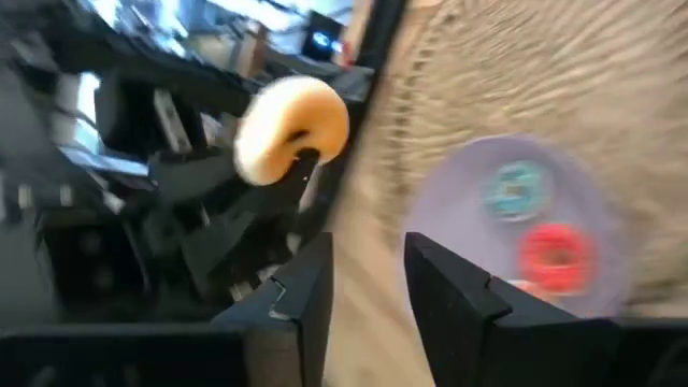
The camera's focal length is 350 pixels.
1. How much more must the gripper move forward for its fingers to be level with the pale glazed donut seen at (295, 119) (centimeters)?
Something like 4.6cm.
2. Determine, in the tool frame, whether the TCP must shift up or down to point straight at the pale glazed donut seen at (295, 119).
Move the gripper up.
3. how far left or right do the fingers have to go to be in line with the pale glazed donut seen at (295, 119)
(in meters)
Should be 0.030m left.
